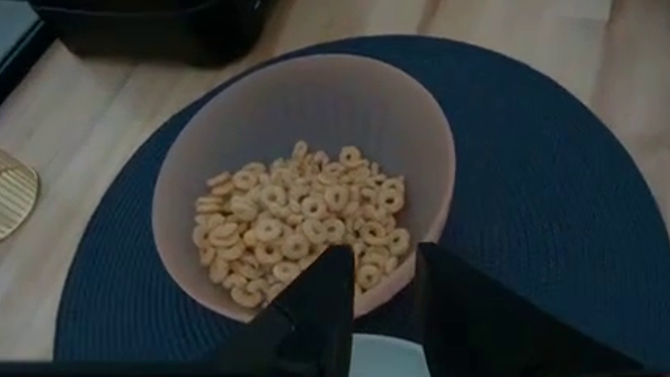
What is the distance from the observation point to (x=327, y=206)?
12.25 inches

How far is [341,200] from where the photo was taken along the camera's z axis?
0.315 metres

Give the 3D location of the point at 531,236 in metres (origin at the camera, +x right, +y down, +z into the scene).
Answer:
(0.115, 0.028, 0.296)

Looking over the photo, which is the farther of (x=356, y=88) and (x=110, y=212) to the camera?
(x=110, y=212)

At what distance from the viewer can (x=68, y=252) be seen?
379mm

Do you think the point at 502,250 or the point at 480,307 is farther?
the point at 502,250

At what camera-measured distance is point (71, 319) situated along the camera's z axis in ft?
1.127

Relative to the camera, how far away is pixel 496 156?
1.083ft

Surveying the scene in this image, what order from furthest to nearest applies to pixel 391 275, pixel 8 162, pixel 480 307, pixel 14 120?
1. pixel 14 120
2. pixel 8 162
3. pixel 391 275
4. pixel 480 307

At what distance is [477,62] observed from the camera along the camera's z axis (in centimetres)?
37.7

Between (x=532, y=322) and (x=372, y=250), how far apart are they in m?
0.234

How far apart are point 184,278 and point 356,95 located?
0.482 feet

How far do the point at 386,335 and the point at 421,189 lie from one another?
8.5 cm

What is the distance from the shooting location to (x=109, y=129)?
443 millimetres

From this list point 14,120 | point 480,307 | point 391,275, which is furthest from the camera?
point 14,120

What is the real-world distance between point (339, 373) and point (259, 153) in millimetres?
267

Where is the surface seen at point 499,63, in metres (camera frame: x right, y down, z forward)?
(0.122, -0.092, 0.372)

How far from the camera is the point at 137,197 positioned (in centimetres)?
38.8

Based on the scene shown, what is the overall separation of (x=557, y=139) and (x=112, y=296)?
1.029ft

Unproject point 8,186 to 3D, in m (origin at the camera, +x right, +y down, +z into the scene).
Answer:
(-0.257, -0.002, 0.402)

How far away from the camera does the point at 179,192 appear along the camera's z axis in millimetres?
308

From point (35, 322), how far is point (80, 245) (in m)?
0.059

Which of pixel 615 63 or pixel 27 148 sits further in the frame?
pixel 27 148
